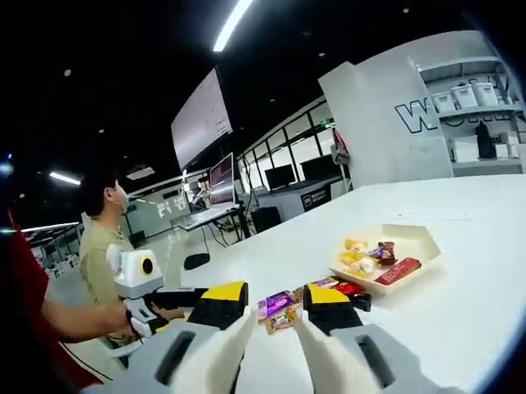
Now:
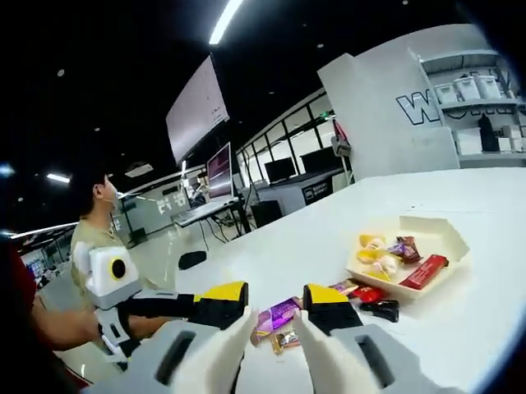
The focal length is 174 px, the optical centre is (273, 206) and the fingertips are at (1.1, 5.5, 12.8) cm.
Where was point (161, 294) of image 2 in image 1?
[180, 288]
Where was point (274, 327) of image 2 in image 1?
[268, 313]
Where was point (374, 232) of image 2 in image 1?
[358, 238]
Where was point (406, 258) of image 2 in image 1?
[382, 260]
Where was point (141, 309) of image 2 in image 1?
[163, 300]
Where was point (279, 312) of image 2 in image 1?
[272, 301]
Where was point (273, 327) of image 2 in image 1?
[267, 313]
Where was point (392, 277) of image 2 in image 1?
[368, 275]
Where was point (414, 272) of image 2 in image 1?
[387, 271]
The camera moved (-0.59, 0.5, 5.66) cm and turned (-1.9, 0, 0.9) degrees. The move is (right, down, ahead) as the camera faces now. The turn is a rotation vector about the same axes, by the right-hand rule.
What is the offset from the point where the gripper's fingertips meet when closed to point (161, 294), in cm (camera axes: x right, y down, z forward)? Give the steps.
Same point in image 1: (180, 288)
Lens distortion: too large to triangulate
Depth: about 17.4 cm
Right of the camera: about -14.9 cm
Down from the camera: about 11.7 cm
From the fingertips = (right, down, depth) - fingertips = (-14.9, 11.7, 17.4) - (1.1, 5.5, 12.8) = (-16.0, 6.2, 4.6) cm
If I closed now, would that point be between the fingertips? no
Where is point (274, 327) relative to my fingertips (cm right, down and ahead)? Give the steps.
Same point in image 1: (268, 313)
Lens distortion: too large to triangulate
Depth: about 17.3 cm
Right of the camera: about 0.1 cm
Down from the camera: about 14.7 cm
From the fingertips = (right, down, depth) - fingertips = (0.1, 14.7, 17.3) - (1.1, 5.5, 12.8) = (-1.0, 9.2, 4.5) cm
If I closed now, would that point be between the fingertips? no
